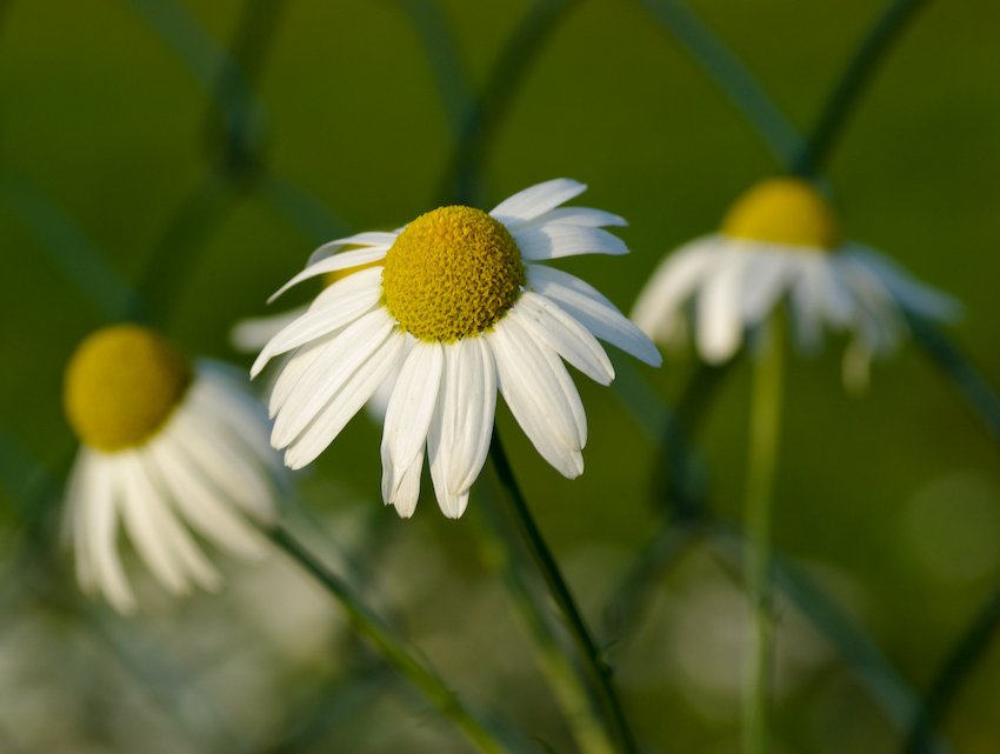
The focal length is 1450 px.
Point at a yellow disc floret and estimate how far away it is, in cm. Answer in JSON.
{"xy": [452, 274], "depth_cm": 12.0}
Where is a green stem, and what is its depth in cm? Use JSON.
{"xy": [760, 539], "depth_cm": 14.7}
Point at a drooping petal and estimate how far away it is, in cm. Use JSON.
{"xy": [462, 422], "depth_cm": 11.4}
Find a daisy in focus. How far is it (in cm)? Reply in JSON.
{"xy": [453, 341], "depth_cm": 12.0}
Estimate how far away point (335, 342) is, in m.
0.122
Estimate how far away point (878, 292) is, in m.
0.182
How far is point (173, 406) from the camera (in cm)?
17.3
